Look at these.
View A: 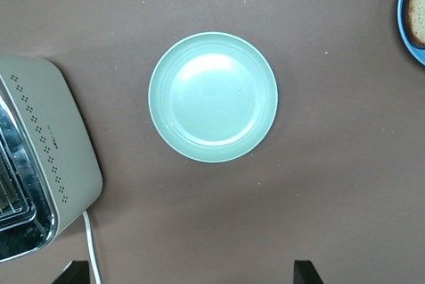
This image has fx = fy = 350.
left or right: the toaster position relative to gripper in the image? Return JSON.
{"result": "left"}
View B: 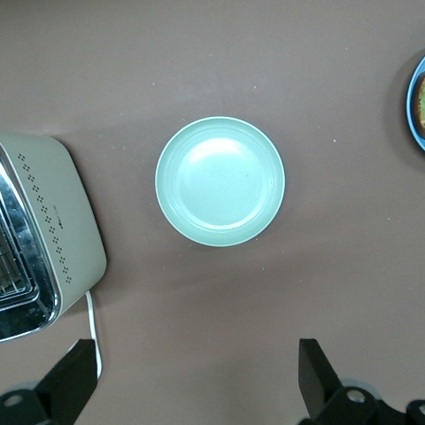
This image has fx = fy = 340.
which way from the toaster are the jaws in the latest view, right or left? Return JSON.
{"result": "right"}
